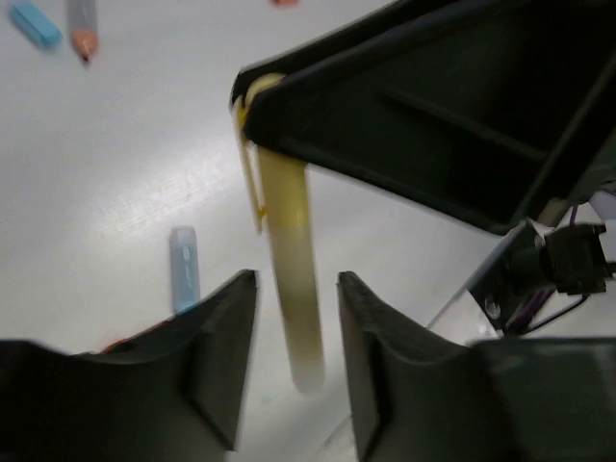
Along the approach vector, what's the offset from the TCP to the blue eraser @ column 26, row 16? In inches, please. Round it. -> 12
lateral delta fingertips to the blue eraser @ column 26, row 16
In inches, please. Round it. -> 10 to the left
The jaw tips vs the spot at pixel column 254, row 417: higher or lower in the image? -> higher
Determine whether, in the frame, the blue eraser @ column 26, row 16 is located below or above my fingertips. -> above
